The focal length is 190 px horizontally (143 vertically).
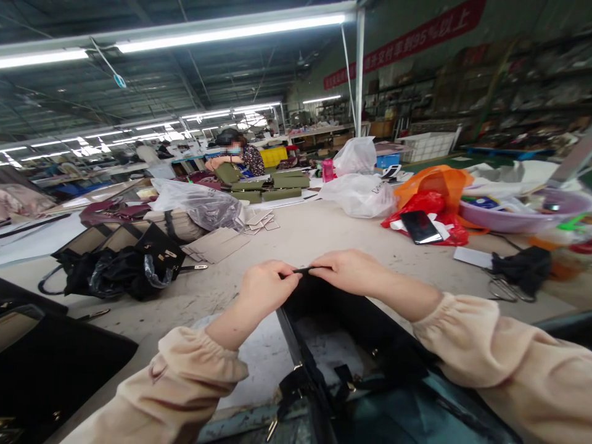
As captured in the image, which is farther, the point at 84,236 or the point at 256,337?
the point at 84,236

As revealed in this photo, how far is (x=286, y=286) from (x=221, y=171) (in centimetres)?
155.3

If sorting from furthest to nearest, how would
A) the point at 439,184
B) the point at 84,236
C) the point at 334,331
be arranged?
the point at 439,184
the point at 84,236
the point at 334,331

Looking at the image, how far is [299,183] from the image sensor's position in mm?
1282

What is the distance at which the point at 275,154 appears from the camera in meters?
5.034

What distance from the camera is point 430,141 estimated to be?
353.6cm

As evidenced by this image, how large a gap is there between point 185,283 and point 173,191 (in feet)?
1.526

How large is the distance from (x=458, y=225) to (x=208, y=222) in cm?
92.3

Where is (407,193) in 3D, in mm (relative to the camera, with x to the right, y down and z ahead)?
(403, -135, 733)

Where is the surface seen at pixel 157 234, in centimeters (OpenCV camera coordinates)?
(-47.1, 5.8, 61.3)

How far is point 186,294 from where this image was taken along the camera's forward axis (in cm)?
54.8

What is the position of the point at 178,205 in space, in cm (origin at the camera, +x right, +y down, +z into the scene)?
(-45.5, -8.6, 70.9)

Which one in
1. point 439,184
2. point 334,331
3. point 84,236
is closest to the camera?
point 334,331

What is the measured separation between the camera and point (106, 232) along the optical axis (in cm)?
64.4

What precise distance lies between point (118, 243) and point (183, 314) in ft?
1.179

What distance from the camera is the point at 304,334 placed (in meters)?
0.409

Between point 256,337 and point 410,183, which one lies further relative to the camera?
point 410,183

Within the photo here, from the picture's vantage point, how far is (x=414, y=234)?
66.1 centimetres

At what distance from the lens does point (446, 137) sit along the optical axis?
145.60 inches

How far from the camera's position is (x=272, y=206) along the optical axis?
1.117 meters

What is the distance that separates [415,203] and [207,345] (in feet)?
2.616

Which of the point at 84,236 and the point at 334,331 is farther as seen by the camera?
the point at 84,236

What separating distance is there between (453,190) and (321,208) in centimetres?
50.0
